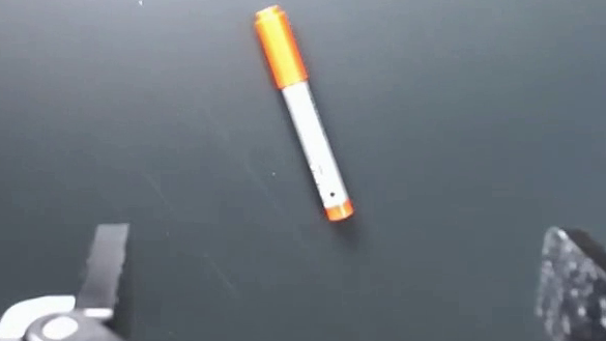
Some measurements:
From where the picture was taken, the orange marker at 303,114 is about 0.48 meters away.
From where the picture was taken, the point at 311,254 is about 0.51 meters away.
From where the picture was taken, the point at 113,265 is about 0.14 meters away.
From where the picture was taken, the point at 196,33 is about 0.48 meters away.
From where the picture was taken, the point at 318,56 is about 0.49 meters away.
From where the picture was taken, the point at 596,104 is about 0.50 meters away.
